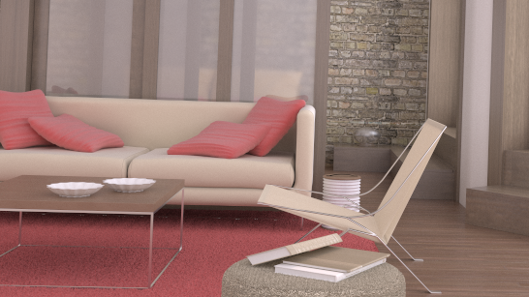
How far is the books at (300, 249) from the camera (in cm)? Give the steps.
Opposite edges: (249, 260), (342, 237)
Real span ≈ 32.3 cm
Span in the image = √((342 − 249)² + (260 − 237)²) = 96 px
Focal length ≈ 860 px
Distance from the camera = focal length × real span / span in the image = 860 × 32.3 / 96 = 289.4 cm
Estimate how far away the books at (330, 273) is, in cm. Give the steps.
Opposite edges: (274, 268), (384, 263)
Real span ≈ 36.6 cm
Span in the image = √((384 − 274)² + (268 − 263)²) = 110 px
Distance from the camera = focal length × real span / span in the image = 860 × 36.6 / 110 = 286.1 cm
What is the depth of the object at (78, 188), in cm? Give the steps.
Opposite edges: (47, 187), (102, 187)
Real span ≈ 24.9 cm
Span in the image = 102 − 47 = 55 px
Distance from the camera = focal length × real span / span in the image = 860 × 24.9 / 55 = 389.3 cm
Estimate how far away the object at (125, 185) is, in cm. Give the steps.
Opposite edges: (102, 182), (155, 182)
Real span ≈ 25.2 cm
Span in the image = 155 − 102 = 53 px
Distance from the camera = focal length × real span / span in the image = 860 × 25.2 / 53 = 408.9 cm
